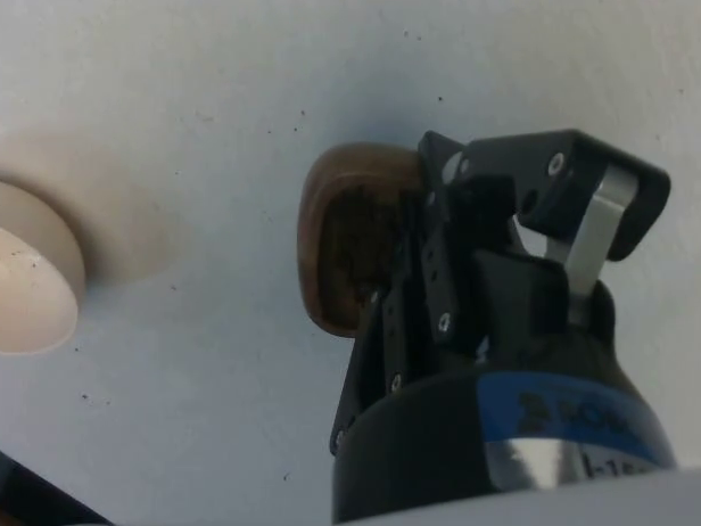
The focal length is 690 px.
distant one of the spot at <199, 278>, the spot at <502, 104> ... the spot at <199, 278>
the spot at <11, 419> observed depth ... 23.1 inches
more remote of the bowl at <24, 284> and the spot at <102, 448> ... the spot at <102, 448>
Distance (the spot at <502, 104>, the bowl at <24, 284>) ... 12.2 inches
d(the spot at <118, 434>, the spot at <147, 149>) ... 12.2 inches
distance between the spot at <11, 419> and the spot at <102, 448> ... 3.1 inches
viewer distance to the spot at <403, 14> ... 12.2 inches
